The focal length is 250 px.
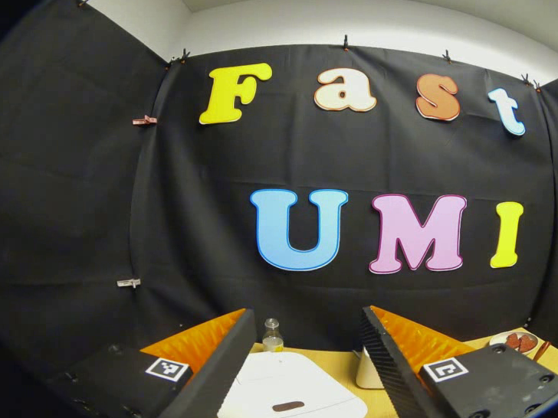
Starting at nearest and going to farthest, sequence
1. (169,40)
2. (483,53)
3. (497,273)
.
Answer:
(497,273)
(483,53)
(169,40)

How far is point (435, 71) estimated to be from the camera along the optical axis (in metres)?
0.703

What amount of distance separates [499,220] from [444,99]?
567 mm

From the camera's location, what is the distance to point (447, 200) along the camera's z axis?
67.2 cm

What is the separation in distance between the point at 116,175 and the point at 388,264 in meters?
1.066

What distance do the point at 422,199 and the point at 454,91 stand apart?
1.789 feet

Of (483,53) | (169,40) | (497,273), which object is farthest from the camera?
(169,40)

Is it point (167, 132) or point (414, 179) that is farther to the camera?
point (167, 132)

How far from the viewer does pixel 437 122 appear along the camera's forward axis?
27.46 inches

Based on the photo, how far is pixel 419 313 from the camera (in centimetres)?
65.6

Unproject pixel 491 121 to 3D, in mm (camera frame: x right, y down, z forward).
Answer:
(830, -391, 632)

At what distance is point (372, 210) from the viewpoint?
2.464 ft

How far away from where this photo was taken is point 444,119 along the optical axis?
27.18 inches

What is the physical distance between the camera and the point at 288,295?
0.798 metres

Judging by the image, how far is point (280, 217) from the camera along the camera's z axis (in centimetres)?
82.9

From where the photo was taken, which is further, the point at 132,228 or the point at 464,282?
the point at 132,228

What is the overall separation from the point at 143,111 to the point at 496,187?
1496mm

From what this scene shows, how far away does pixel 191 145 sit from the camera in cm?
92.2

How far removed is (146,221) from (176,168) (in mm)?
280

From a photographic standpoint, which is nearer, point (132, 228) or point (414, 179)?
point (414, 179)

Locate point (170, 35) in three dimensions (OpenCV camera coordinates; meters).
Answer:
(-0.703, -1.164, 1.011)

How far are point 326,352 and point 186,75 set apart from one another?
4.843 feet

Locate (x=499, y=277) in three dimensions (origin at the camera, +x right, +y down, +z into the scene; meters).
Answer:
(0.789, 0.302, 0.587)
